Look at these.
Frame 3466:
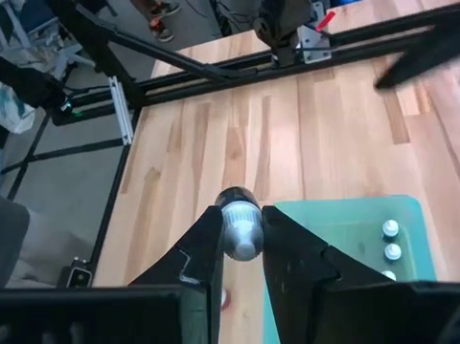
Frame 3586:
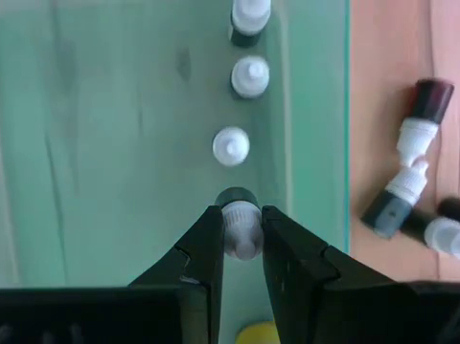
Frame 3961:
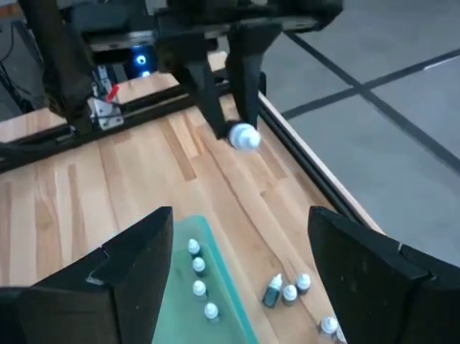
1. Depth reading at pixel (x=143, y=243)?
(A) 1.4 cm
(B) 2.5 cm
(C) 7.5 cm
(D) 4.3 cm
C
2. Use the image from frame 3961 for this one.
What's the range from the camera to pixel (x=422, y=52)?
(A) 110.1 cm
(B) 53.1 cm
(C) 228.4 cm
C
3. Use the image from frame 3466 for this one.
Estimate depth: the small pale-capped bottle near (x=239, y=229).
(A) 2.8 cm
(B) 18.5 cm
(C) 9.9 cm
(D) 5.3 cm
C
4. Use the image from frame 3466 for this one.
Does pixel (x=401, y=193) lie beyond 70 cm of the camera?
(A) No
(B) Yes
A
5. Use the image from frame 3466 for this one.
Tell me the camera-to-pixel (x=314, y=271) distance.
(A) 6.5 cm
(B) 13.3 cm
A
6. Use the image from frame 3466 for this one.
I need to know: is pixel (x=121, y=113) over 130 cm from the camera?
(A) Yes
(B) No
B
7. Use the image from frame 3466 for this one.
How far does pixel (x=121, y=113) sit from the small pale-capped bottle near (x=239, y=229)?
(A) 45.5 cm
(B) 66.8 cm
B
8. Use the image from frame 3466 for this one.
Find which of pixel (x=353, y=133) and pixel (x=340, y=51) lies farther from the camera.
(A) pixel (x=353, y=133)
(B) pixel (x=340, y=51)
B
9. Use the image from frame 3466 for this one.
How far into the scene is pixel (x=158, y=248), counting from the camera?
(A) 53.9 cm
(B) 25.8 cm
A
